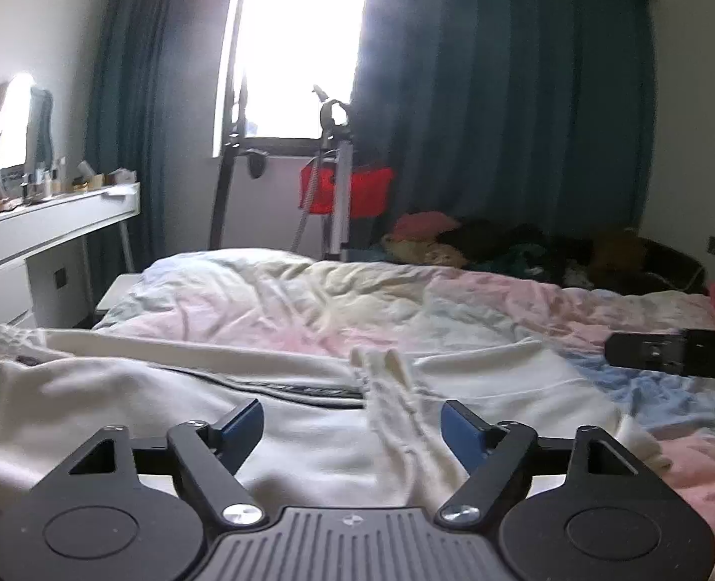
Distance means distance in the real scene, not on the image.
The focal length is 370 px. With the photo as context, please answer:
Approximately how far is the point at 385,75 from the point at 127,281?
1401mm

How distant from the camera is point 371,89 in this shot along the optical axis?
1.535 metres

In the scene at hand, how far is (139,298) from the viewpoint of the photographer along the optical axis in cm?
53.6

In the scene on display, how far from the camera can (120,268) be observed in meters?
1.677

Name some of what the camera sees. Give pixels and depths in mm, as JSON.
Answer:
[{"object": "pastel duvet", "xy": [260, 298], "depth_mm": 577}, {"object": "white zip-up garment", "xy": [99, 408], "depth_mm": 241}]

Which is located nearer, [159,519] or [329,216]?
[159,519]

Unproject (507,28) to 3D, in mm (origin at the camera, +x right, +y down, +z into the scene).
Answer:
(723, -1284, 1379)

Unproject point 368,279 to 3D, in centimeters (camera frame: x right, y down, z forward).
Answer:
(2.0, -2.0, 69.7)

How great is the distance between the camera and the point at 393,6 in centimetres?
138.3

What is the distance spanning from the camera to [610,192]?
64.27 inches

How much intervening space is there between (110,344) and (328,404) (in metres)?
0.279

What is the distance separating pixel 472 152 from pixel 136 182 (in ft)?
5.282

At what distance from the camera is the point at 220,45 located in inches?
60.23

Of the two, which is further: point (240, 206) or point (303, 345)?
point (240, 206)

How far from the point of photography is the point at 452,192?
170.2 centimetres

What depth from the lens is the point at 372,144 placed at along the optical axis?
5.314 ft

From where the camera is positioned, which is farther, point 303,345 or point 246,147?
point 246,147

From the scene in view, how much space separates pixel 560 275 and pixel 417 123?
917mm
